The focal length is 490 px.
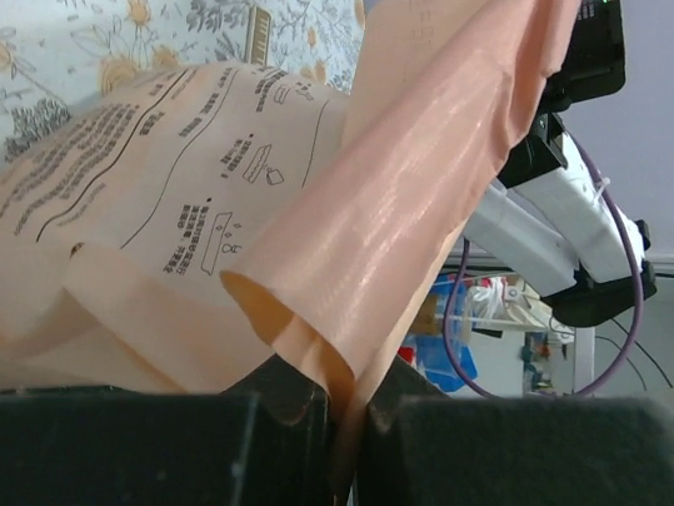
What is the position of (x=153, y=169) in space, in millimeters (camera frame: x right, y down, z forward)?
(-79, -36, 213)

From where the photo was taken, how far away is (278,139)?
0.734 ft

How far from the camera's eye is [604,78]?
369 mm

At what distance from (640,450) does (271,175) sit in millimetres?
190

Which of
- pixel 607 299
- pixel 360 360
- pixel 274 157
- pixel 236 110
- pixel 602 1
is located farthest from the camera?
pixel 607 299

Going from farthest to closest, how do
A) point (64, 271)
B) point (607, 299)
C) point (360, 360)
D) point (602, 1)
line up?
1. point (607, 299)
2. point (602, 1)
3. point (64, 271)
4. point (360, 360)

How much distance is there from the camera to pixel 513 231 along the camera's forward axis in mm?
532

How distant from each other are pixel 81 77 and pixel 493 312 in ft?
4.92

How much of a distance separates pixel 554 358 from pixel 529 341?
0.20 m

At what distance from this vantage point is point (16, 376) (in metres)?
0.20

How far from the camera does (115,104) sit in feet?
0.80

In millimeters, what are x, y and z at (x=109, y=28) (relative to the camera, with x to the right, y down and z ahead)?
(-133, -131, 285)

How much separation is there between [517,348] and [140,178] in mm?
3233

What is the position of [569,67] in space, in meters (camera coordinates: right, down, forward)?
(0.177, -0.142, 0.367)

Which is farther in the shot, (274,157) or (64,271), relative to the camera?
(274,157)

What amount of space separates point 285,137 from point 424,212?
0.14 meters

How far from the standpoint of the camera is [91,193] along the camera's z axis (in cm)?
20.6

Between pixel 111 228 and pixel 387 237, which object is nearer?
pixel 387 237

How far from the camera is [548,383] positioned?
305.6 cm

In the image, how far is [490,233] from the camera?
0.54 m

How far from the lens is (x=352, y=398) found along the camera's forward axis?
7.5 cm

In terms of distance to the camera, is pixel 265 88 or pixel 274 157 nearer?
pixel 274 157

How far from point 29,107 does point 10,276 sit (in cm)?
10.1
